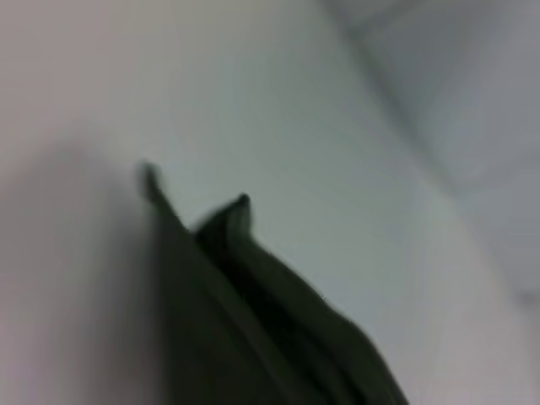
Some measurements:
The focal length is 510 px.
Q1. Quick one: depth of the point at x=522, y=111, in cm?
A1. 83.3

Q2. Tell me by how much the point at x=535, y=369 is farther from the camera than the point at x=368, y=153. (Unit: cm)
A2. 30.4

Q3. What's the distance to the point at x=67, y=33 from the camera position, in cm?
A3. 31.4

